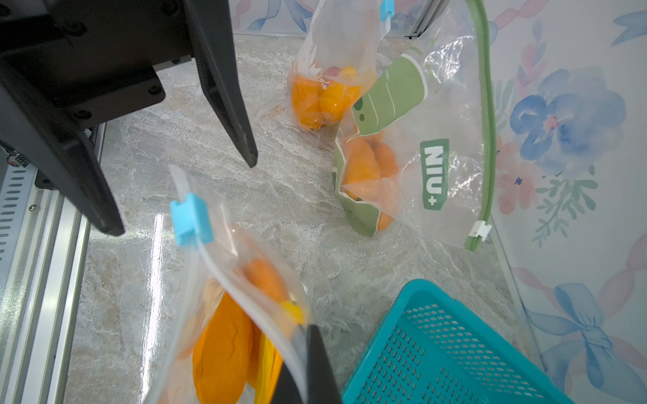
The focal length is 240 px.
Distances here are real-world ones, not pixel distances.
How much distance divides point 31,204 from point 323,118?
48.4 cm

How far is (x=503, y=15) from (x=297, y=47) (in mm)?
407

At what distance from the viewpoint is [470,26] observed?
0.832 ft

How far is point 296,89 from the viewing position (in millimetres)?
428

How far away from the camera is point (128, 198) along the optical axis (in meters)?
0.380

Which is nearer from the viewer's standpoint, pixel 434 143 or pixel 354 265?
pixel 434 143

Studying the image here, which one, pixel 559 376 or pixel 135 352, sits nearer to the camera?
pixel 135 352

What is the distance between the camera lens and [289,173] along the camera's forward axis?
0.449 metres

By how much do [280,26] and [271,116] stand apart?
292 mm

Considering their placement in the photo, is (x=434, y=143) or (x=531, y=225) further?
(x=531, y=225)

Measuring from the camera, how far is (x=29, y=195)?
1.148 ft

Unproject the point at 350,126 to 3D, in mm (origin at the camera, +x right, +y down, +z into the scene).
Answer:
(39, -107, 367)

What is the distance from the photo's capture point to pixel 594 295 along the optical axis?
1.256 feet

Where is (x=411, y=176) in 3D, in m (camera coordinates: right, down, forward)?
(0.097, -0.026, 0.272)

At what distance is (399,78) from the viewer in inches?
11.77

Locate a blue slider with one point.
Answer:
(189, 217)

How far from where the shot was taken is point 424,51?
283 millimetres

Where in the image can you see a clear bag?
(334, 60)

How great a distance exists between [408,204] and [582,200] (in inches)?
12.33
